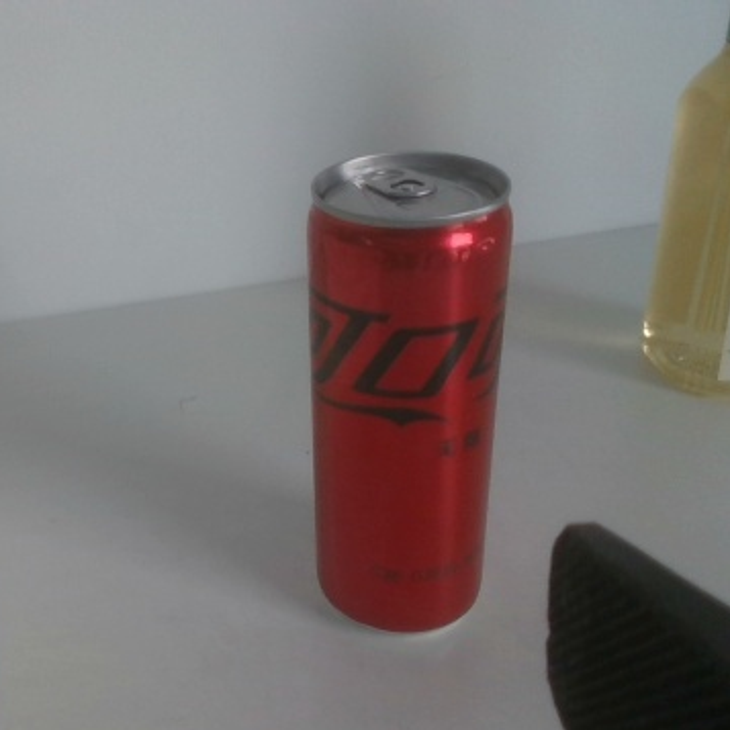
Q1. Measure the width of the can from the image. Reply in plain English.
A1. Probably around 53 millimetres.

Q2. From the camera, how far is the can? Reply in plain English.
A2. Depth: 253 millimetres.

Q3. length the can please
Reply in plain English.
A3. close to 158 millimetres

